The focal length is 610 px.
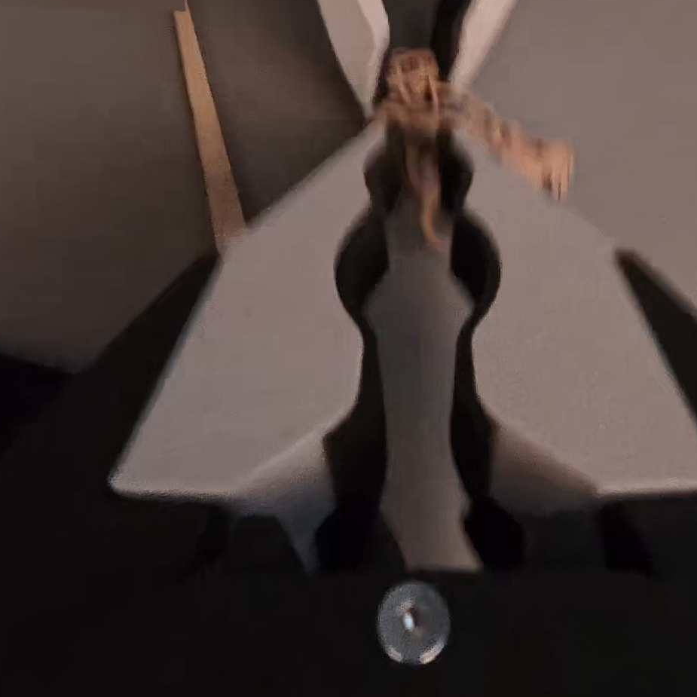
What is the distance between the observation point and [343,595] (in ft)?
0.19

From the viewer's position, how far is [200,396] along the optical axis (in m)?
0.08

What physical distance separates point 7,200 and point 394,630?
146 millimetres

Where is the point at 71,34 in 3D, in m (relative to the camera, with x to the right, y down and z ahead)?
(-0.074, -0.084, 0.157)

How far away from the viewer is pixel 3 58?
0.514 feet

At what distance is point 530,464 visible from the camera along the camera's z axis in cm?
7.0

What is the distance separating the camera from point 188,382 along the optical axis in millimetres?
82

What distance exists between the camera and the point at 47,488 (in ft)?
0.24

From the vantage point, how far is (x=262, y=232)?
4.16 inches

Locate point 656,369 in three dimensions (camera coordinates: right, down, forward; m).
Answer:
(0.040, 0.002, 0.076)

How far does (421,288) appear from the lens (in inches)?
6.27

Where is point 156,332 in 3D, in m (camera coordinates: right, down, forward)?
(-0.026, -0.003, 0.089)

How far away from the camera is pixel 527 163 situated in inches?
5.81
